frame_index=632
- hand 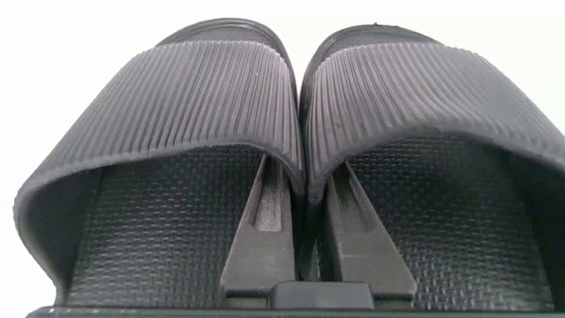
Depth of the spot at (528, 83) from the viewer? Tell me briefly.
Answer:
The spot at (528, 83) sits about 19 cm away.
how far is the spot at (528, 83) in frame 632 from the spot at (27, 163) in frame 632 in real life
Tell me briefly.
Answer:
Roughly 35 cm.
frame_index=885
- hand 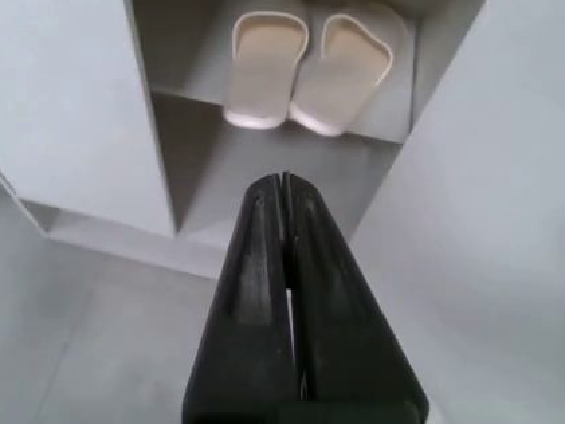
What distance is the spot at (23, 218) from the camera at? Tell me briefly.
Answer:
84 cm or so.
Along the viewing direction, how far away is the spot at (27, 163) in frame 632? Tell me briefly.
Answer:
It's roughly 20 cm from the lens.
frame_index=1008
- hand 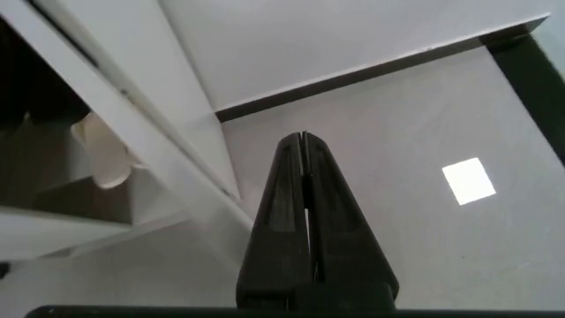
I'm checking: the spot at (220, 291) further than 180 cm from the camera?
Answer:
no
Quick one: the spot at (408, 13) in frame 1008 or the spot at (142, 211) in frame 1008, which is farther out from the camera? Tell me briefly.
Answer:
The spot at (142, 211) in frame 1008 is further.
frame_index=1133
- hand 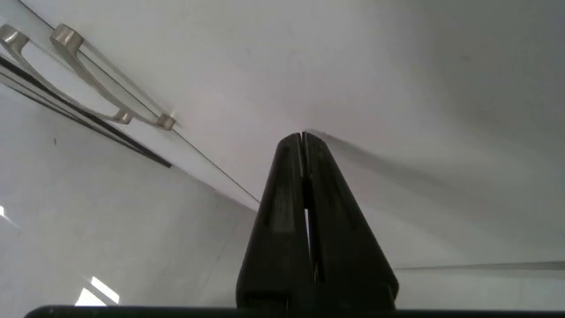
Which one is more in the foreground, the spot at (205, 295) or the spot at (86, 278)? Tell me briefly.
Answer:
It's the spot at (205, 295).
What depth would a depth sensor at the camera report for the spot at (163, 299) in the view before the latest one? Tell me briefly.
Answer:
Depth: 85 cm.
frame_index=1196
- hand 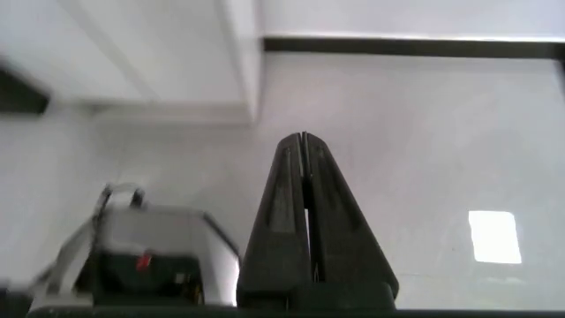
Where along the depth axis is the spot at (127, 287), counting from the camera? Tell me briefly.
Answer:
The depth is 76 cm.
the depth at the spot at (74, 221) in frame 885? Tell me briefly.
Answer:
Around 82 cm.
